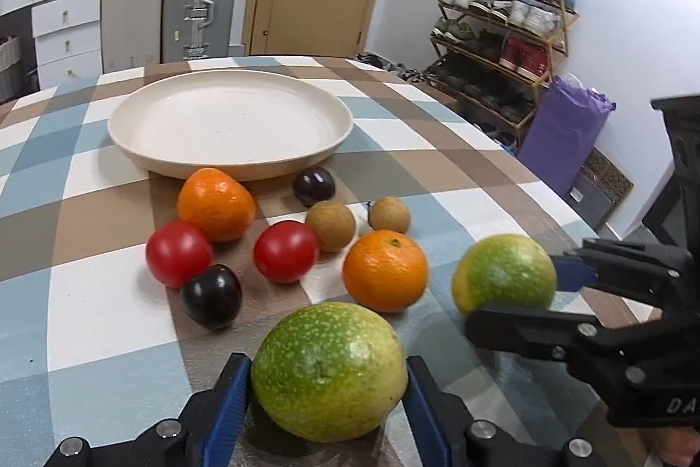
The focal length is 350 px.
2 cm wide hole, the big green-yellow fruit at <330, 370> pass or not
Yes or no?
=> No
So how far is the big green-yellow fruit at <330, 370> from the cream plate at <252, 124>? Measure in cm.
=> My estimate is 27.9 cm.
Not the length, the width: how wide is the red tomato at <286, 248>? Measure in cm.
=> It's about 3.3 cm across.
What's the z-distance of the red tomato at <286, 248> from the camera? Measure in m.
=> Looks like 0.171 m.
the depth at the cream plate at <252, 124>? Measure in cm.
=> 30.7 cm or so.
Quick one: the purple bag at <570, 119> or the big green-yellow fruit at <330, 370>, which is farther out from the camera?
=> The farther one is the purple bag.
